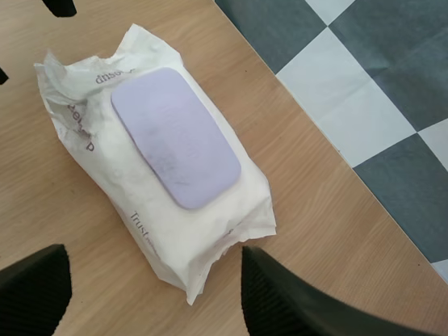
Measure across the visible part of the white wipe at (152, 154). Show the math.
Actual size ≈ 11.3 cm
Opposite edges: (103, 190), (216, 109)
Size in pixels = √((216 - 103)² + (190 - 109)²) = 139 px
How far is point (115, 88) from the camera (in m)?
0.24
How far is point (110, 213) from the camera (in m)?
0.28
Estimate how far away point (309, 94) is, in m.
0.39
